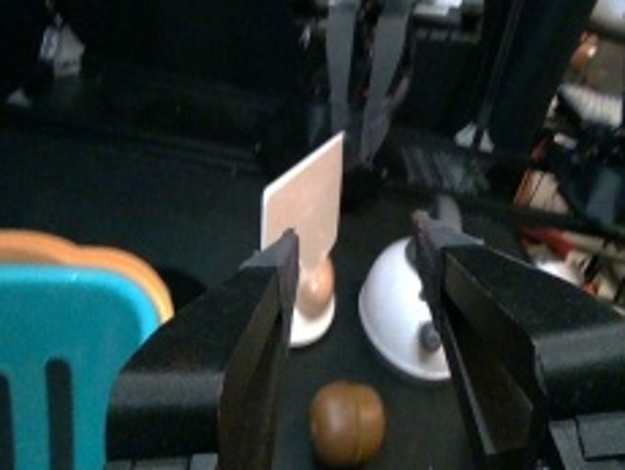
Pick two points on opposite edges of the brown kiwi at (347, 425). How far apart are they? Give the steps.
Real size: about 6.3 cm
Edges: (311, 425), (384, 425)
Size in the image = 384 - 311 = 73 px
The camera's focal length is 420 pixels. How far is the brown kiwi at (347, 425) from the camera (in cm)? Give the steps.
Distance from the camera = focal length * real size / size in the image = 420 * 6.3 / 73 = 36.2 cm
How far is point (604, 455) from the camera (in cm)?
6.8
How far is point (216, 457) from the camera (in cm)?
7.0
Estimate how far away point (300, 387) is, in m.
0.398
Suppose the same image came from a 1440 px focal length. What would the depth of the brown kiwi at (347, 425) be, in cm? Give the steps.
Distance from the camera = focal length * real size / size in the image = 1440 * 6.3 / 73 = 124.3 cm
